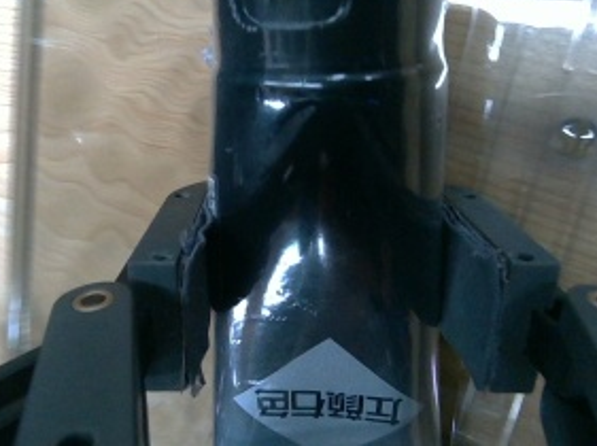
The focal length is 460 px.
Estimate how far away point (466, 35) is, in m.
0.108
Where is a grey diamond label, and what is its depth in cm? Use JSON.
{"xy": [321, 400], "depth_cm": 8.0}
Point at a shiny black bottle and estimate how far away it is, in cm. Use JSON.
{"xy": [332, 79], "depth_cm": 7.2}
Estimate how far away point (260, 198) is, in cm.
7.8
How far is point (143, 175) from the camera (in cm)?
16.7
